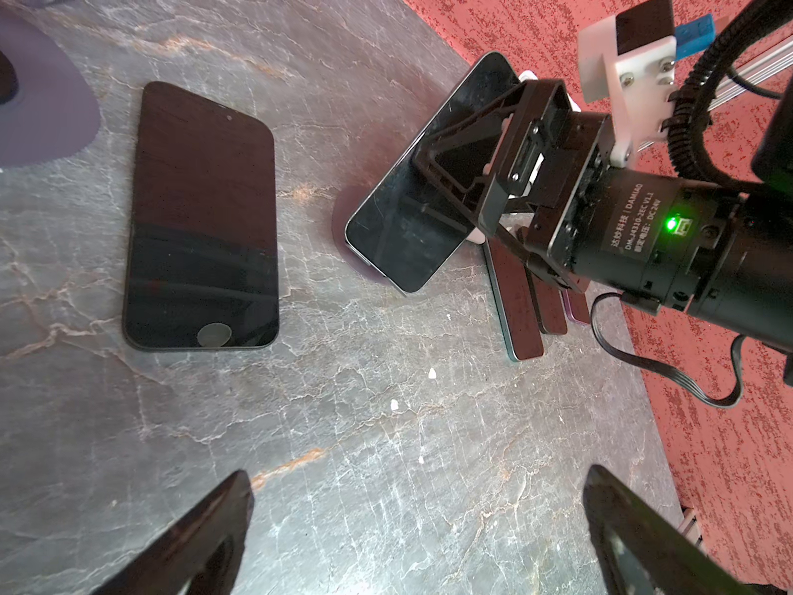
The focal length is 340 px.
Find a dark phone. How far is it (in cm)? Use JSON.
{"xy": [201, 292], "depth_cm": 17.9}
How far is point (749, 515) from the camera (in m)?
0.588
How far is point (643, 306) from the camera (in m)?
0.165
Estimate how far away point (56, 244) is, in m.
0.150
